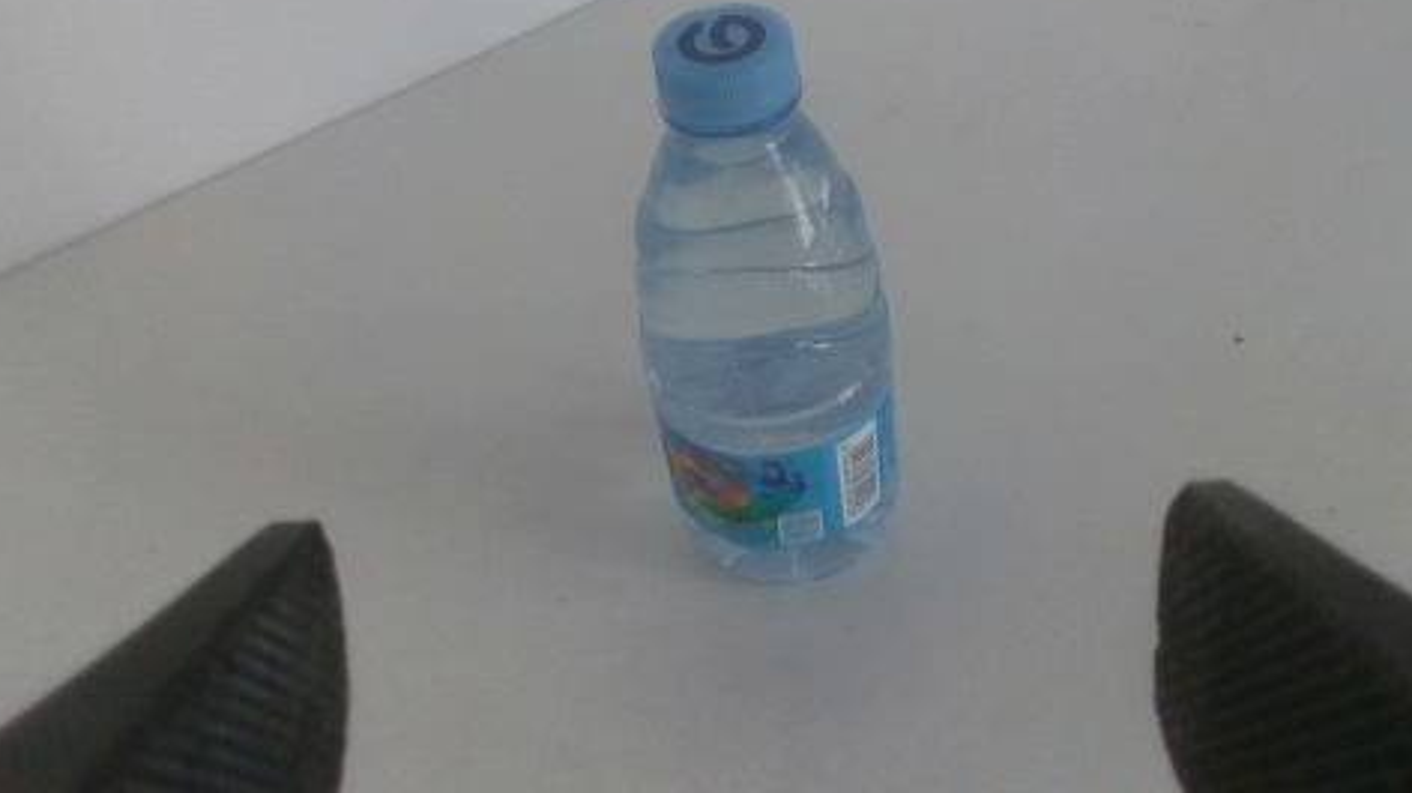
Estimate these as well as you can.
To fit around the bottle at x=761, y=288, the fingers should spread 6.2 centimetres.
